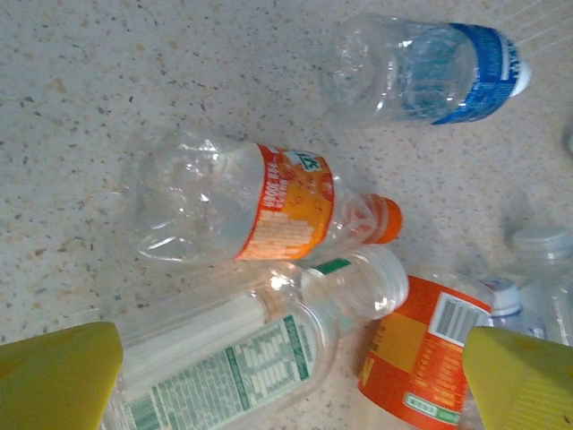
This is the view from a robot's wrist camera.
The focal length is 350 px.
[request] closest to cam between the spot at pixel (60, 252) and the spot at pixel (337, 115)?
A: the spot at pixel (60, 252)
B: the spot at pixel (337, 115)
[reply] A
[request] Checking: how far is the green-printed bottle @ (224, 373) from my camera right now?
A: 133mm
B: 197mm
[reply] A
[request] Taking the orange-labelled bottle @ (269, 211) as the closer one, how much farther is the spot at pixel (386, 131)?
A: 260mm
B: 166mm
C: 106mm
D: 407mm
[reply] C
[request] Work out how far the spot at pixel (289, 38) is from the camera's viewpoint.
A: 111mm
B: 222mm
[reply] B
